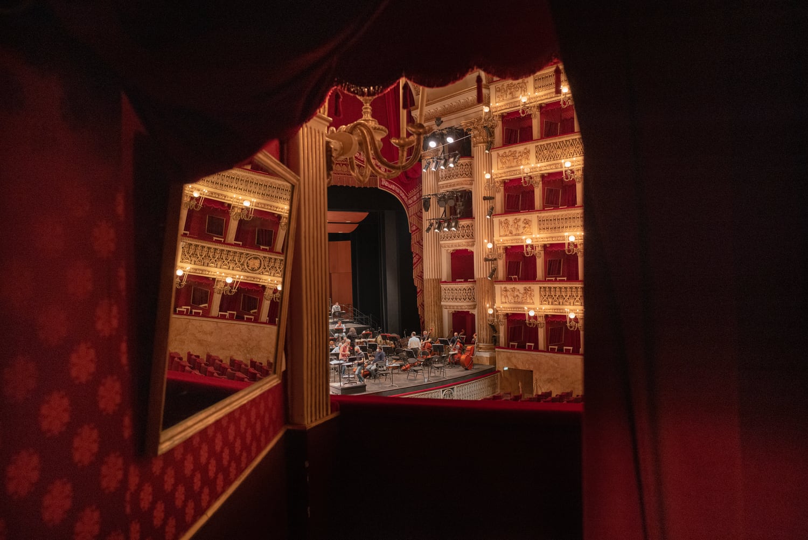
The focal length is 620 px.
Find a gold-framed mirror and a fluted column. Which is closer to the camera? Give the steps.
Gold-framed mirror: pixel (220, 297), depth ≈ 256.5 cm
Fluted column: pixel (308, 279), depth ≈ 347.8 cm
Compare the depths: 256.5 < 347.8
Closer to the camera: gold-framed mirror
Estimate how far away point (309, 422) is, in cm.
348.2
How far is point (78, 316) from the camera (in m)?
1.731
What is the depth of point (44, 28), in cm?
161.0
